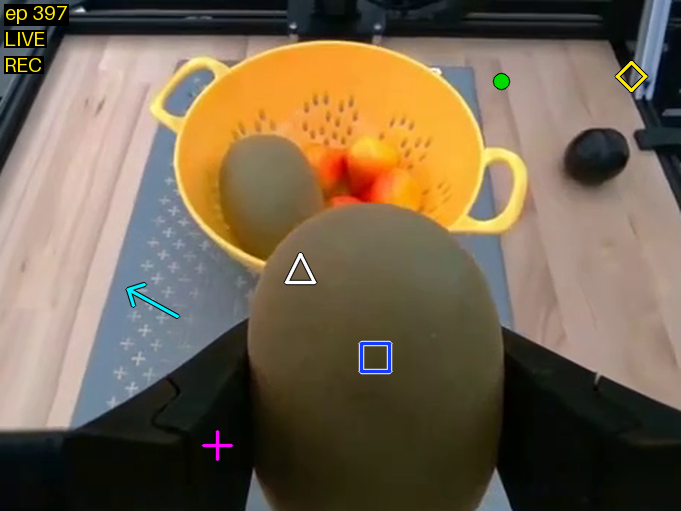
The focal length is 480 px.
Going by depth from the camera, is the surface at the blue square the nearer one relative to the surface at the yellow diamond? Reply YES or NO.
YES
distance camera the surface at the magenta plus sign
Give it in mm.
about 70 mm
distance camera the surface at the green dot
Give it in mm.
about 585 mm
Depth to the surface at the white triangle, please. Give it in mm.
about 79 mm
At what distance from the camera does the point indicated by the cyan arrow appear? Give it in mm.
about 268 mm
